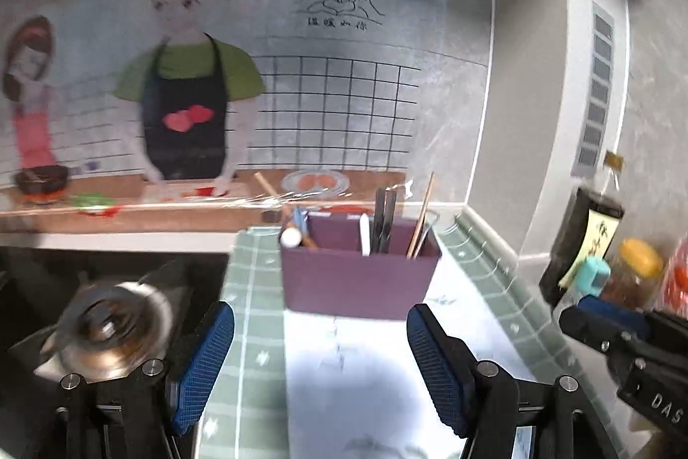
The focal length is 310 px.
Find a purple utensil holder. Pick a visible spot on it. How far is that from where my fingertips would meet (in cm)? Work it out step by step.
Where the fingertips would meet: at (318, 304), depth ≈ 13.1 cm
Purple utensil holder: at (327, 280), depth ≈ 35.2 cm
Ahead = object depth - fingertip depth = 35.2 - 13.1 = 22.1 cm
Right of the fingertips ≈ 1.0 cm
Down from the fingertips ≈ 3.0 cm
Distance = √(ahead² + right² + down²) = √(22.1² + 1.0² + 3.0²) = 22.3 cm
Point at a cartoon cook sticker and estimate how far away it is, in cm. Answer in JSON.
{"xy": [184, 85], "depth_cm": 42.8}
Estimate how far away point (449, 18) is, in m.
0.40
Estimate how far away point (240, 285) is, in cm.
41.9
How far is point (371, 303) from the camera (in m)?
0.36
